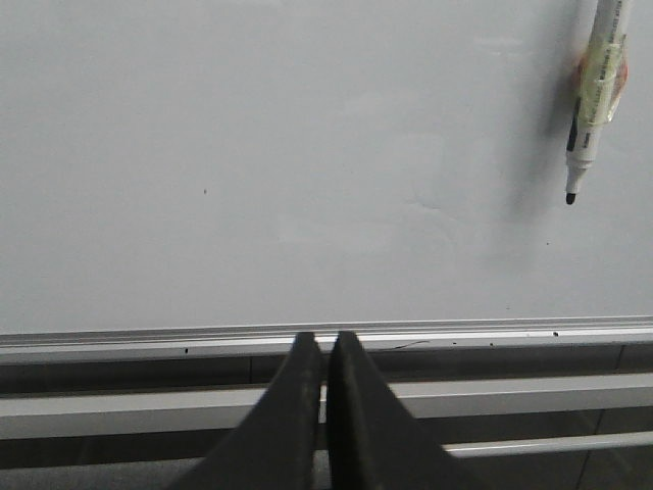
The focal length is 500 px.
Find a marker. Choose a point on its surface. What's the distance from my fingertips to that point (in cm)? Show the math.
Where the fingertips would meet: pixel (325, 367), depth: about 11.6 cm
Marker: pixel (604, 68), depth: about 25.9 cm
Forward = object depth - fingertip depth = 25.9 - 11.6 = 14.3 cm
Right of the fingertips: about 14.2 cm
Down from the fingertips: about -11.2 cm
Straight-line distance = sqrt(forward^2 + right^2 + down^2) = sqrt(14.3^2 + 14.2^2 + (-11.2)^2) = 23.1 cm
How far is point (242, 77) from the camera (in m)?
0.245
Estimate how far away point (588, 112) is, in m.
0.268
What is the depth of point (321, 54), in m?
0.246
